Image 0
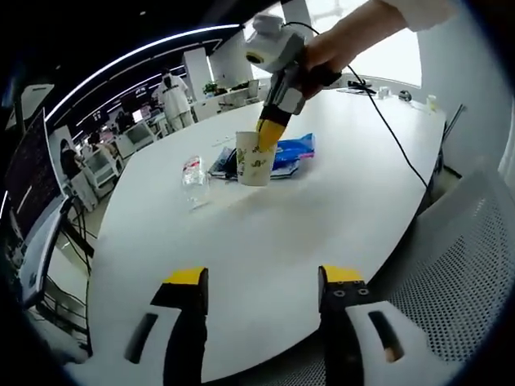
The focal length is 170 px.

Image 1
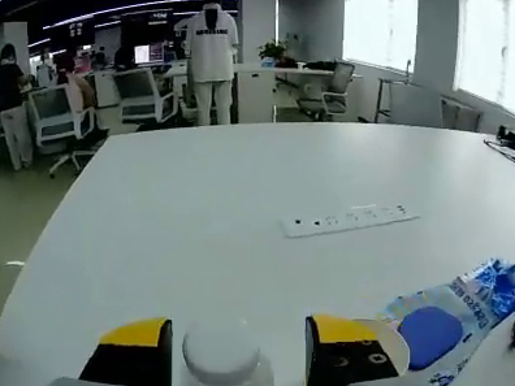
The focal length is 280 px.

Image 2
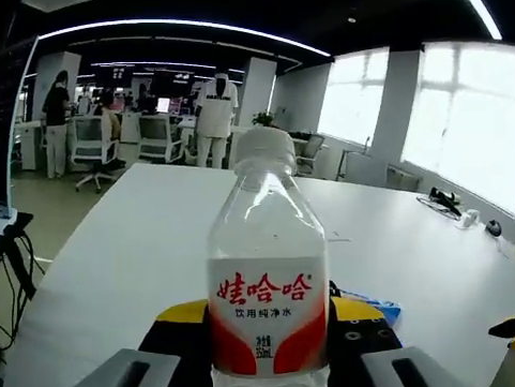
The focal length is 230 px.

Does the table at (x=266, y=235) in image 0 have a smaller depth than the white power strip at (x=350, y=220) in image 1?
yes

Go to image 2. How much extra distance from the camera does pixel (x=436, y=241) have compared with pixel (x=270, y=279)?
23.6 inches

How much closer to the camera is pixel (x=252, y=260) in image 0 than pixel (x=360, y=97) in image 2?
130.3 inches

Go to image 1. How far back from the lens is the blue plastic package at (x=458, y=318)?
10.3 inches

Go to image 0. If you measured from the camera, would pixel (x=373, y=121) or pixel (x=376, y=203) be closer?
pixel (x=376, y=203)

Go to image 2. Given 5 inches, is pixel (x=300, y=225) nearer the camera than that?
yes

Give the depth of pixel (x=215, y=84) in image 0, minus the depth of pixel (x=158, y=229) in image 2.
105.5 inches

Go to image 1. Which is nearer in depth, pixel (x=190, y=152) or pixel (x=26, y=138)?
pixel (x=190, y=152)

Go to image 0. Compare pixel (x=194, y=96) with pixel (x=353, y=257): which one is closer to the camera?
pixel (x=353, y=257)

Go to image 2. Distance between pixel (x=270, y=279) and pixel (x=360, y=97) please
168.6 inches

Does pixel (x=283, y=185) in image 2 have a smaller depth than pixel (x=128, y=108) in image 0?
yes

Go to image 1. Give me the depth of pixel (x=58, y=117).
77.0 inches

